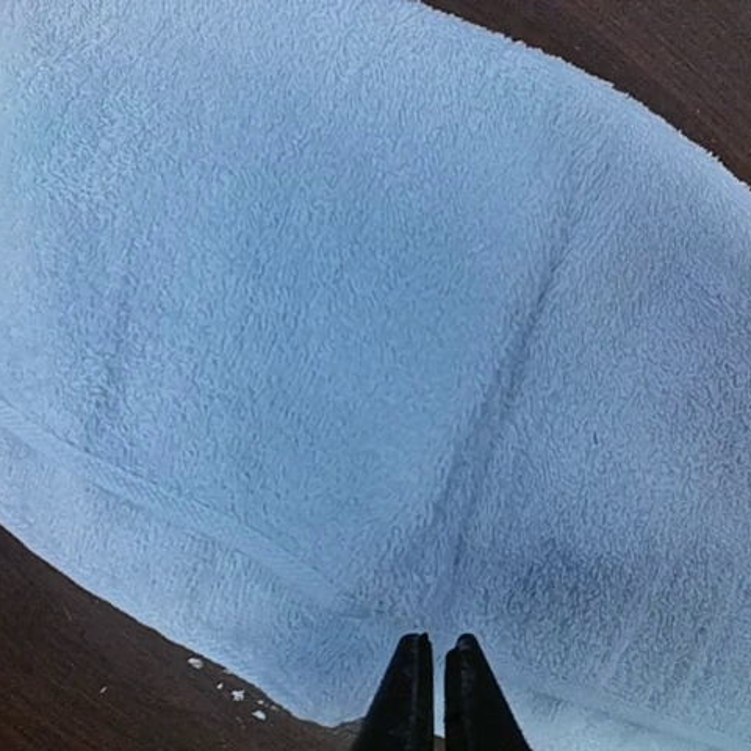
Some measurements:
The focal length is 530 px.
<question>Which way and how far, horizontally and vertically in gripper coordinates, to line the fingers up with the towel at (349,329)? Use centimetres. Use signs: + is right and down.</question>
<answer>-2.1, -4.7</answer>
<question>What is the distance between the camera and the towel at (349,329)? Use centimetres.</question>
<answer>12.2</answer>
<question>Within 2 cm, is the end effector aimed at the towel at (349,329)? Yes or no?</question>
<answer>no</answer>
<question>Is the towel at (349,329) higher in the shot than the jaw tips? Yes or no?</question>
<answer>yes</answer>
